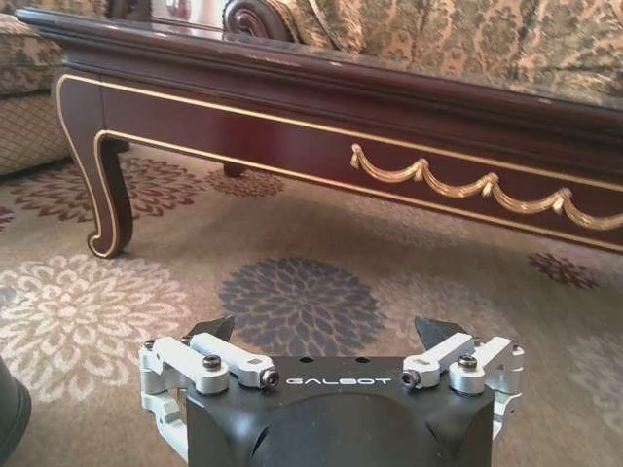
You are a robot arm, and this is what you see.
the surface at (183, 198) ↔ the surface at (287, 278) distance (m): 0.534
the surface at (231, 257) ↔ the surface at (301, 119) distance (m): 0.475
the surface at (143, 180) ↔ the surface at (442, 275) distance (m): 1.054
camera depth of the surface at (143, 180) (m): 1.360
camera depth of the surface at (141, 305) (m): 0.789
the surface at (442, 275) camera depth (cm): 106.6
